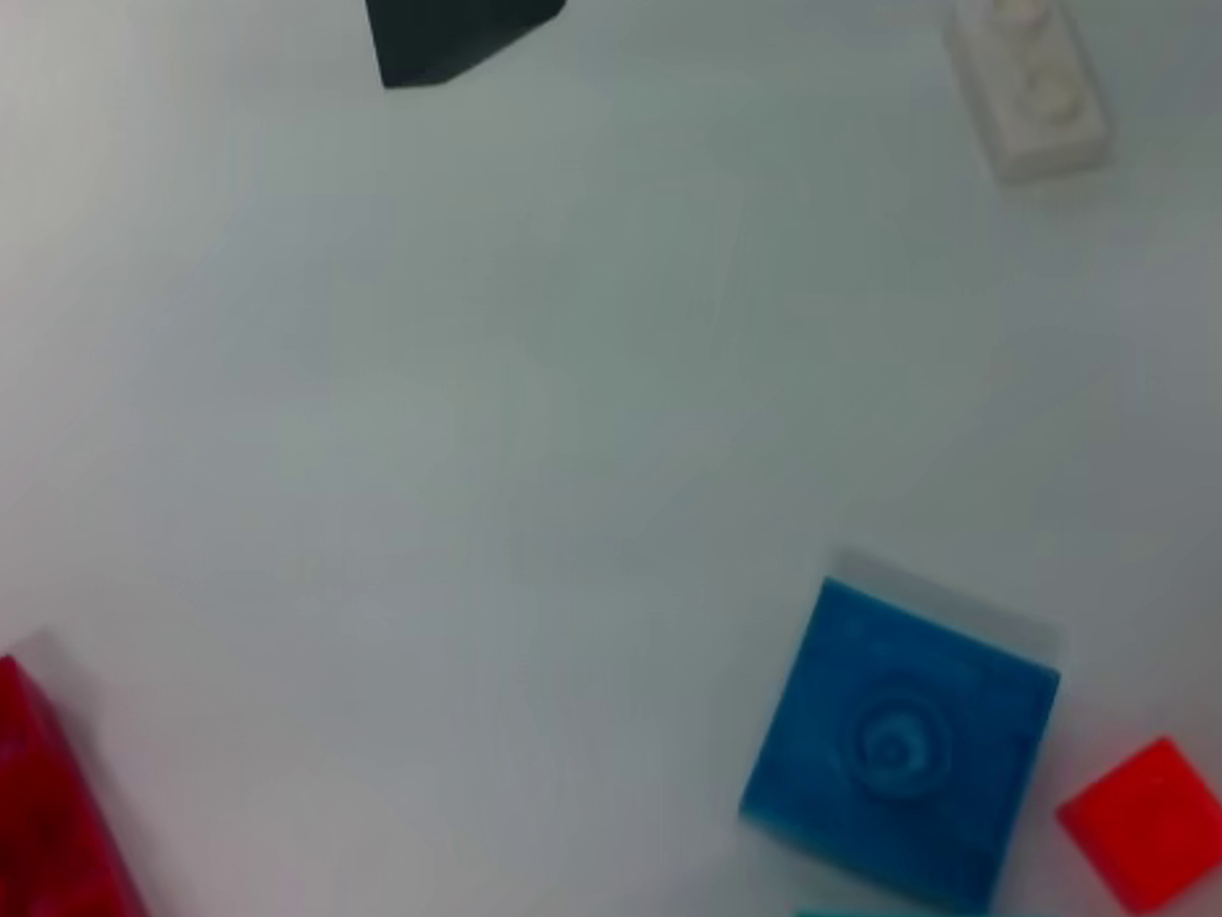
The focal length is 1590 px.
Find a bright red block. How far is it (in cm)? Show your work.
Position in the image: (1149, 826)
Edge pixels: (1097, 867), (1205, 787)
Size in the image = √((1205 - 1097)² + (867 - 787)²) = 134 px
Real size ≈ 1.7 cm
Distance = focal length · real size / size in the image = 1590 · 1.7 / 134 = 20.2 cm
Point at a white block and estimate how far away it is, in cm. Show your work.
Position in the image: (1020, 64)
Edge pixels: (967, 100), (1084, 61)
Size in the image = √((1084 - 967)² + (100 - 61)²) = 123 px
Real size ≈ 1.9 cm
Distance = focal length · real size / size in the image = 1590 · 1.9 / 123 = 24.6 cm
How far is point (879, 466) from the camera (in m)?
0.225
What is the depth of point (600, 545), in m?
0.221
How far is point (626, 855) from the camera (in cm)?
20.3
